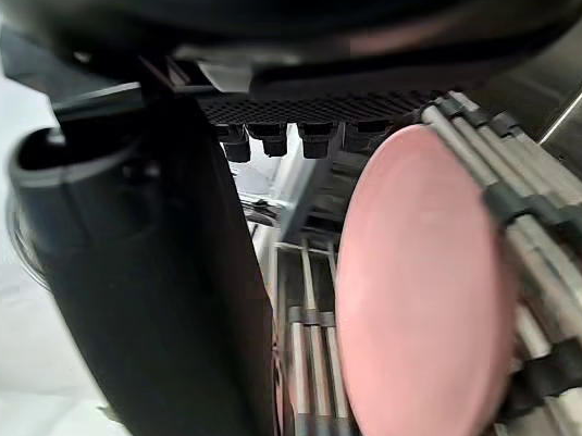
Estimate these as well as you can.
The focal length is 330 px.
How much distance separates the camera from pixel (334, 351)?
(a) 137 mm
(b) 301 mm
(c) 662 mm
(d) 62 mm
b
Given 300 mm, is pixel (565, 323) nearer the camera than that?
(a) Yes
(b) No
a
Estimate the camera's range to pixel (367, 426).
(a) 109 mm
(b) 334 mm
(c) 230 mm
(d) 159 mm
c
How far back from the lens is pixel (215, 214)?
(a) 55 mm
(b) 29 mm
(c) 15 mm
a
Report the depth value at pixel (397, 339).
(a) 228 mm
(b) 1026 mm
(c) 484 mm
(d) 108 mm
a
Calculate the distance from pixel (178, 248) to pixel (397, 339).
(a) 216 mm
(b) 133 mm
a
